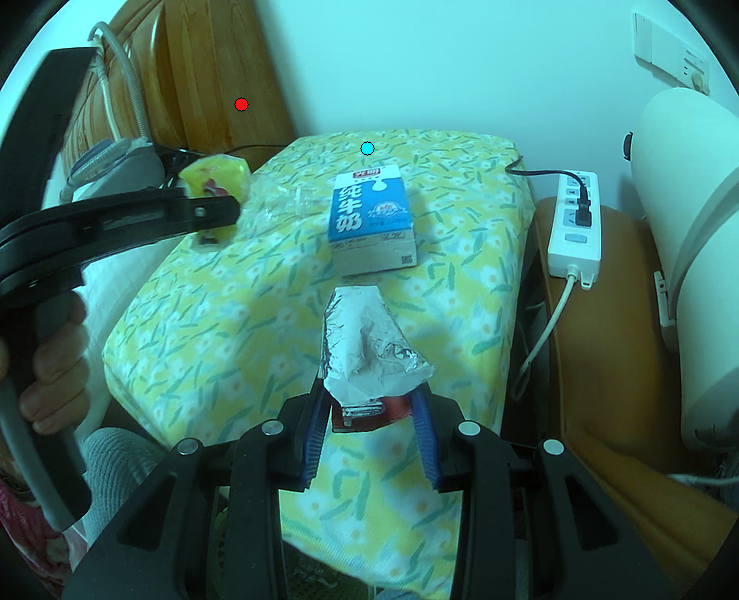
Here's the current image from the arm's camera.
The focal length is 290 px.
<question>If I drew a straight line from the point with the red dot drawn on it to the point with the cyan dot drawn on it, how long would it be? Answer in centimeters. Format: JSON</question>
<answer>{"answer_cm": 24.1}</answer>
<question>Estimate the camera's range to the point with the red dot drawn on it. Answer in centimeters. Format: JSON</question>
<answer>{"answer_cm": 36.0}</answer>
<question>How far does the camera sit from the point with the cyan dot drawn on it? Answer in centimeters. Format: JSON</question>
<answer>{"answer_cm": 38.3}</answer>
